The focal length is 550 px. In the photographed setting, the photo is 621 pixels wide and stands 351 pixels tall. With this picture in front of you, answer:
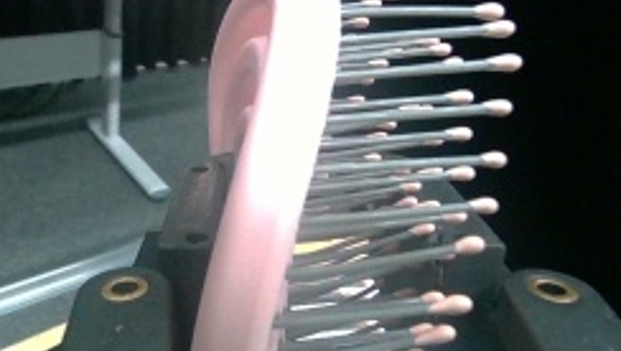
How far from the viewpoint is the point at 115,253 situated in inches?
55.74

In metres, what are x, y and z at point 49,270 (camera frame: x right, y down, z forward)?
(-0.648, 0.237, 1.307)

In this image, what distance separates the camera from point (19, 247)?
4.424 feet

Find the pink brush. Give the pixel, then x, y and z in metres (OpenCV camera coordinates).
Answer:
(263,209), at (-0.006, 0.004, 0.064)

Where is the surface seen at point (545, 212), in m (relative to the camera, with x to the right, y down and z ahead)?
(0.421, 0.067, 1.043)

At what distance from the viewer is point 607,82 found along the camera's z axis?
0.94 metres

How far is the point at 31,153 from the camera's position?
1692 mm

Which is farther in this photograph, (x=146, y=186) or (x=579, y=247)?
(x=146, y=186)

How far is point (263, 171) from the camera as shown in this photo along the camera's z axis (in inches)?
2.53

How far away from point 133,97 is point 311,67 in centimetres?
222.5

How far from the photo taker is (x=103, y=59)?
1.68 meters

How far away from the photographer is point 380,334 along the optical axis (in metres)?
0.08

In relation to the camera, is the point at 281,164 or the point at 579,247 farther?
the point at 579,247

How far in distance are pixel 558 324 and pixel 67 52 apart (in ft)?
5.76

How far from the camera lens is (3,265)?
129.0 centimetres

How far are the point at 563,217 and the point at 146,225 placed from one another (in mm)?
1047

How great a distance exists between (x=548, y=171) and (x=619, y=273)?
8.00 inches

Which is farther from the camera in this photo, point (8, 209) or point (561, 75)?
point (8, 209)
